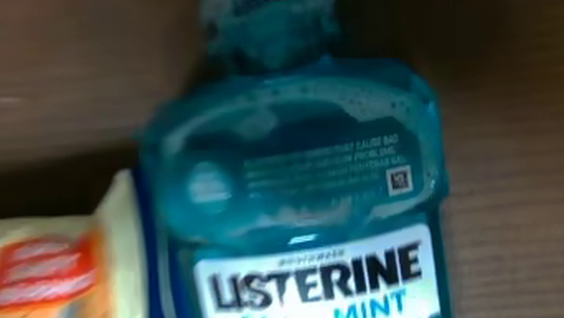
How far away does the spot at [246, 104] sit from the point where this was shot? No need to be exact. 12 centimetres
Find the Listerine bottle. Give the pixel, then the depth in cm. [309, 234], 12 centimetres
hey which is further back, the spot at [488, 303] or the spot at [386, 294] The spot at [488, 303]
